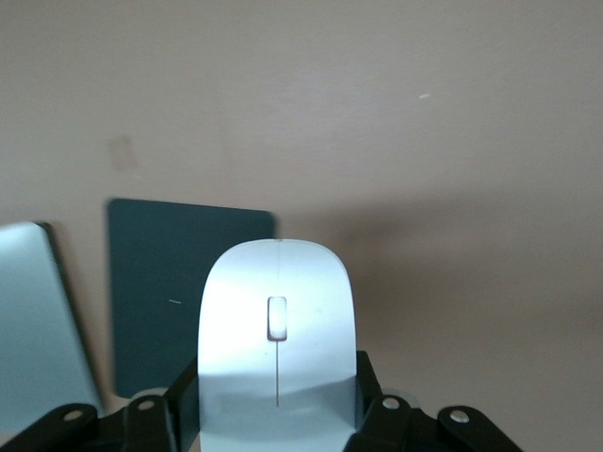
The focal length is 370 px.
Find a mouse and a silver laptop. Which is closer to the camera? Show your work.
Mouse: pixel (277, 348), depth ≈ 13.3 cm
Silver laptop: pixel (44, 364), depth ≈ 36.3 cm
Depths: 13.3 < 36.3
Closer to the camera: mouse
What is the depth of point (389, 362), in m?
0.34
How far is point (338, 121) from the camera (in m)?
0.30
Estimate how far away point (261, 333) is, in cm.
13.3
